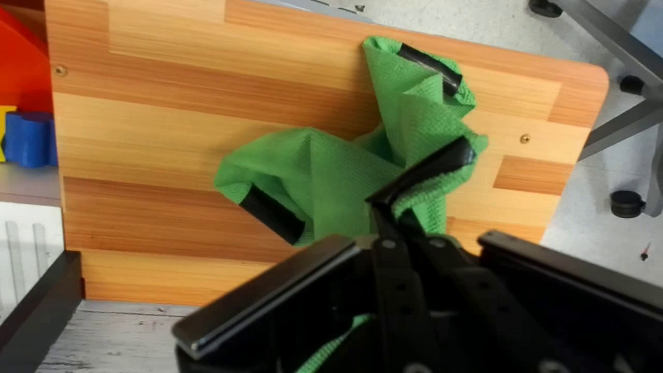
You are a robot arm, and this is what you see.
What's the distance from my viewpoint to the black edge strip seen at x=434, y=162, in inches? Around 6.5 inches
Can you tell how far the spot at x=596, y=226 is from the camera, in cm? Around 111.7 centimetres
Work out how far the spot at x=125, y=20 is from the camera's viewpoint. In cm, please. Around 24.7 centimetres
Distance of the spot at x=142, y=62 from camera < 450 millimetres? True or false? True
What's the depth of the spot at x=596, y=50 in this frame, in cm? Around 89.9 centimetres
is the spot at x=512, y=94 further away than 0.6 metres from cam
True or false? False
